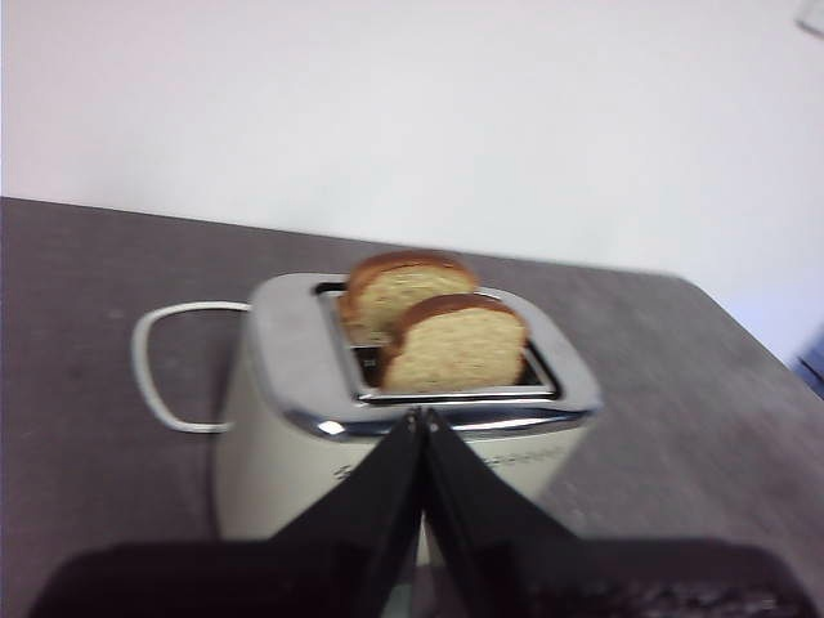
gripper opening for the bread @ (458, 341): 64 mm.
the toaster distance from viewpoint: 328 mm.
